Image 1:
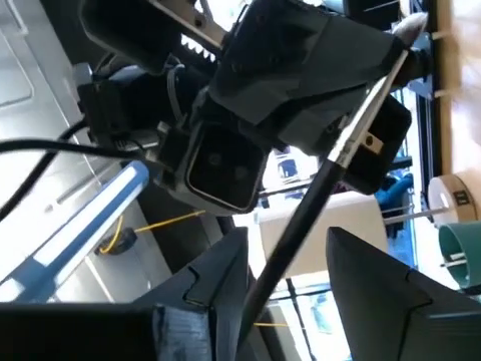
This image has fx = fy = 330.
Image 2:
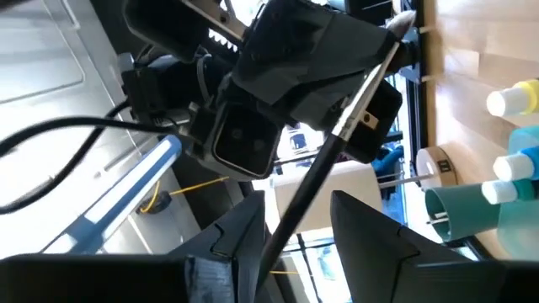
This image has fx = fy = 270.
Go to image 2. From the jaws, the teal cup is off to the right as seen in the photo.
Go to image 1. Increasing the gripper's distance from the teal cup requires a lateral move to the left.
